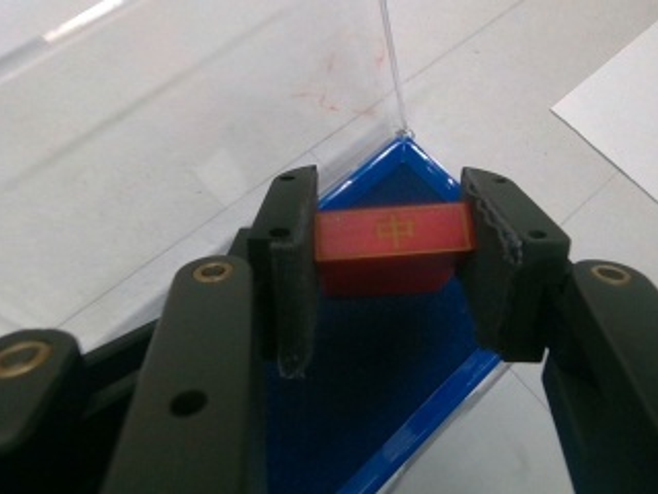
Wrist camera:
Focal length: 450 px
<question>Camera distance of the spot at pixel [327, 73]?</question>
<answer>The photo places the spot at pixel [327, 73] at a depth of 20.1 cm.</answer>
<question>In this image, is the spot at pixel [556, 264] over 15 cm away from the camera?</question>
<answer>no</answer>
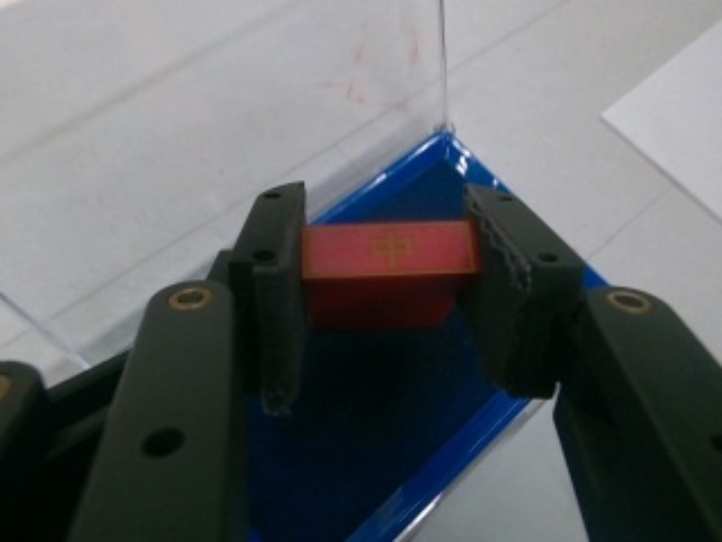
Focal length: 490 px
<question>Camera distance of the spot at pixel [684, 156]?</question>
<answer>The photo places the spot at pixel [684, 156] at a depth of 19.6 cm.</answer>
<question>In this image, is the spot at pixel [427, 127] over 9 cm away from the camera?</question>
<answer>yes</answer>
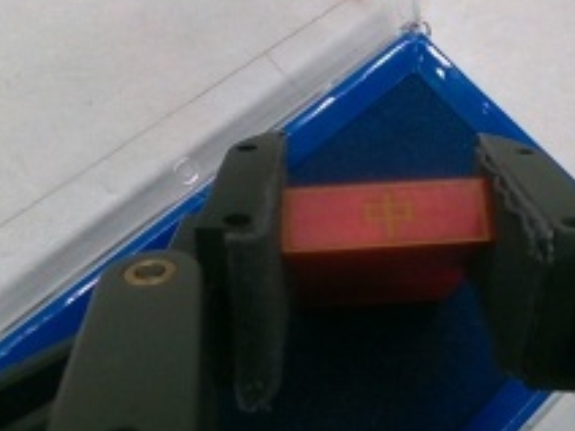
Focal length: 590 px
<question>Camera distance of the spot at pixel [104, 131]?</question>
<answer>The photo places the spot at pixel [104, 131] at a depth of 15.3 cm.</answer>
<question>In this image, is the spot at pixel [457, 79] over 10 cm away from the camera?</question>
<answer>yes</answer>
